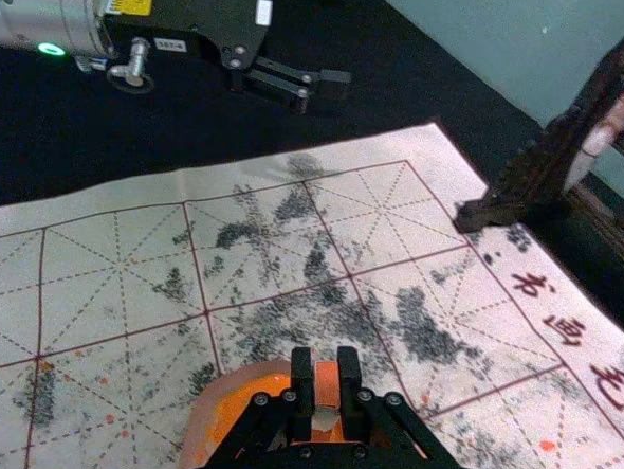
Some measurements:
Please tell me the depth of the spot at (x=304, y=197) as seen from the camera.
0.334 m.
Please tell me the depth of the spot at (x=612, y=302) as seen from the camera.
0.283 m.
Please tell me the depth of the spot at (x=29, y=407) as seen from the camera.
0.220 m.
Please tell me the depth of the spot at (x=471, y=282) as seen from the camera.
0.290 m.
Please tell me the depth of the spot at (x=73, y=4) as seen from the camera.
0.224 m.
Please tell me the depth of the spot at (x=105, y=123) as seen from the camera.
0.375 m.
